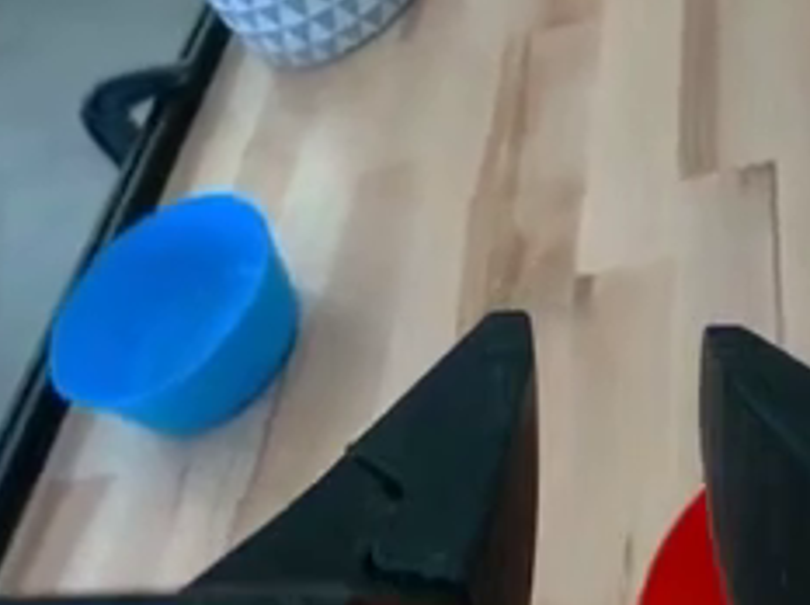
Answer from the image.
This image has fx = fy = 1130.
Cutting the print down the middle and keeping only the right piece, would you still have most of the small round blue plastic bowl at pixel column 175, row 325?
=> no
Turn this picture through a half turn: is the small round blue plastic bowl at pixel column 175, row 325 then on the right or left of it?
=> right
